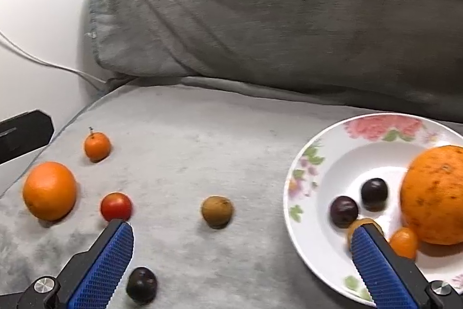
(1) Using a camera frame where z increases straight out from the lens, is the z value of the stemmed tangerine near 96,146 smaller than that of the brown fruit near 217,212?
Options: yes | no
Solution: no
(2) If the only one of the small orange fruit near 405,242 and the red tomato near 116,206 left unmoved is the one nearest the lens, is the red tomato near 116,206 left unmoved?
Options: yes | no
Solution: no
(3) If this photo were printed across a two-page spread, which page would the flowered white plate near 339,282 be on, right or left?
Options: left | right
Solution: right
(4) If image x increased to the left instead, would the x of the brown fruit near 217,212 minus the x of the dark plum be positive or negative?
Options: negative | positive
Solution: negative
(5) If a wiper moved leftward across the whole photo, which would it pass later, the brown fruit near 217,212 or the dark plum?
Options: the dark plum | the brown fruit
Solution: the dark plum
(6) Which way in the image should the stemmed tangerine near 96,146 be dragged so it ends up nearer the small orange fruit near 405,242, right or left?
Options: right | left
Solution: right
